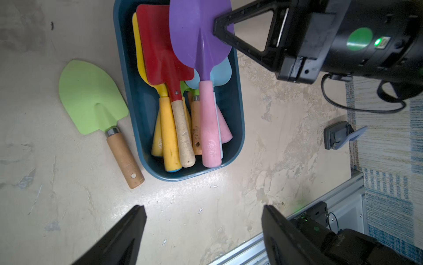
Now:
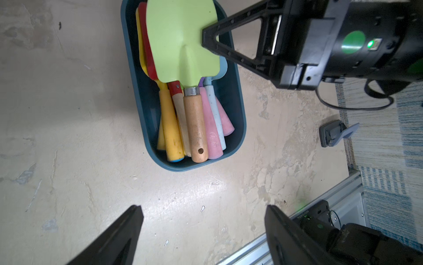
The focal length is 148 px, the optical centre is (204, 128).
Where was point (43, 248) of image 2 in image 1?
[47, 247]
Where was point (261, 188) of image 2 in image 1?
[260, 190]
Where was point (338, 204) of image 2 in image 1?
[337, 205]
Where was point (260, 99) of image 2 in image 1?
[264, 101]
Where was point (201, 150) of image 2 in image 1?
moved
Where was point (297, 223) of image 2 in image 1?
[294, 223]
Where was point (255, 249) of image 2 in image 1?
[250, 248]
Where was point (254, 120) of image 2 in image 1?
[256, 122]
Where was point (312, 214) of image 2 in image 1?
[309, 215]
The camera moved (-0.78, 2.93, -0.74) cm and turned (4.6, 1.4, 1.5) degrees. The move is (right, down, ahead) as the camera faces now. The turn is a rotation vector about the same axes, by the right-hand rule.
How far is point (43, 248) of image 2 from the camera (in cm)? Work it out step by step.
In image 1: (47, 247)
Lens distortion: small, but non-square pixels can throw off triangulation
Depth by eye ≈ 19.7 cm
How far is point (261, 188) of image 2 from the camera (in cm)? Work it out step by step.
In image 1: (260, 190)
Lens distortion: small, but non-square pixels can throw off triangulation
Depth by eye ≈ 34.3 cm
